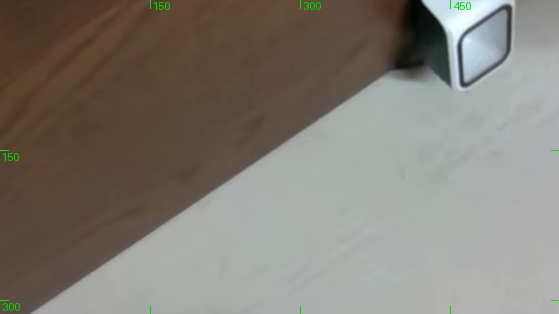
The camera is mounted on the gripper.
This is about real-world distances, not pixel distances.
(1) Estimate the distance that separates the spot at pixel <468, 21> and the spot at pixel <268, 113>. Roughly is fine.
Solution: 9 inches.
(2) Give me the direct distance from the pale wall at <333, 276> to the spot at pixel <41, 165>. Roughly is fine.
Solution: 13 inches.
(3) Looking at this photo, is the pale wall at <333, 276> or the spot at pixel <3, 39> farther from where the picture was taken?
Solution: The pale wall at <333, 276>.
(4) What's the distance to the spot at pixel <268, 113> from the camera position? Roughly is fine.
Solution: 21 inches.
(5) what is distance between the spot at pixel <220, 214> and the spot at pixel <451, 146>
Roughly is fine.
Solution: 11 inches.
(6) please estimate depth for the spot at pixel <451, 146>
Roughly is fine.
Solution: 24 inches.
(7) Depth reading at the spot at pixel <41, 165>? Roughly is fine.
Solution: 15 inches.
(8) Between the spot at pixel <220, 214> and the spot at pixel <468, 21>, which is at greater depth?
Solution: The spot at pixel <220, 214>.
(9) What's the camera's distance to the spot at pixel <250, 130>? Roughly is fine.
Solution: 21 inches.
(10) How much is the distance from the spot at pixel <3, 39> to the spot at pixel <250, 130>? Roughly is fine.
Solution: 12 inches.
